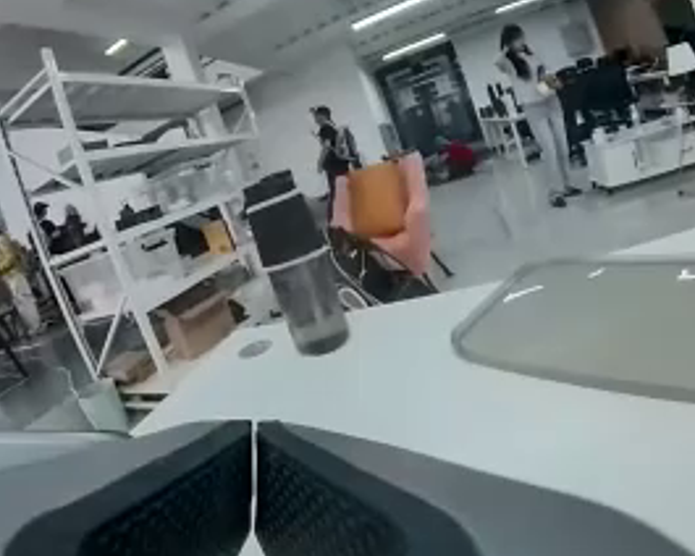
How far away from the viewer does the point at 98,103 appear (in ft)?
6.51

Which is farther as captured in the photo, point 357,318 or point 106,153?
point 106,153

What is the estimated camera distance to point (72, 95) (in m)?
1.69

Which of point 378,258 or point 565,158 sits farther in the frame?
point 565,158

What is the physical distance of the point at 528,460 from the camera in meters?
0.29

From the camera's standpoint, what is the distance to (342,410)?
16.77 inches

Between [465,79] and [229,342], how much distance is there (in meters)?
5.94

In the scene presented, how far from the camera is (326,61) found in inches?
201.29

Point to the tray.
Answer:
(646, 331)

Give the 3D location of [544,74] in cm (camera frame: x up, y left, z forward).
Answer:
(170.1, -179.3, 314.0)

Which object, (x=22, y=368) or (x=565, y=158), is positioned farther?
(x=565, y=158)

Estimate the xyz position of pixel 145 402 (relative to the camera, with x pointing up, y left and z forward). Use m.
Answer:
(-0.728, 1.091, 1.995)

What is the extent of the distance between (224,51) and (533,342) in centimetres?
513.2

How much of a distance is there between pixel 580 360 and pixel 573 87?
5.11 m

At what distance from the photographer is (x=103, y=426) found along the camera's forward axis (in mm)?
1826

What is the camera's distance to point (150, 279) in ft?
6.29

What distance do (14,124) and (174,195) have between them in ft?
3.68

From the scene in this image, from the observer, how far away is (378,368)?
0.48m
